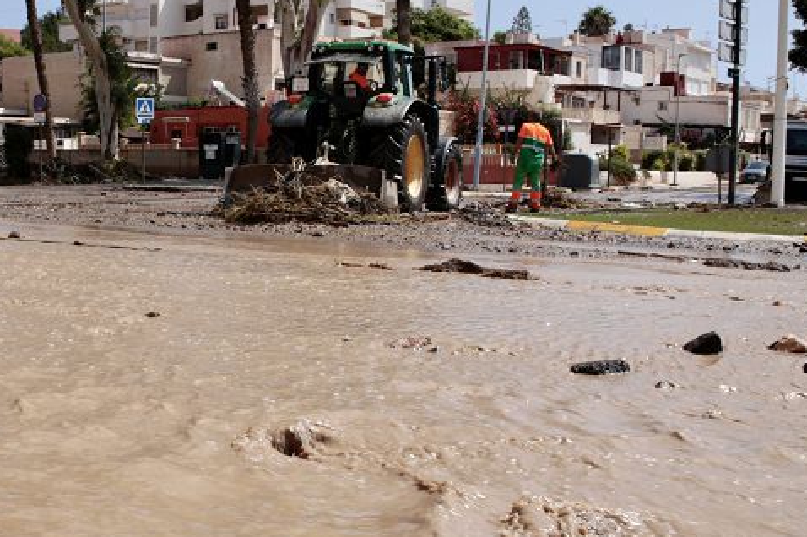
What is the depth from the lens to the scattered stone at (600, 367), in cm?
619.1
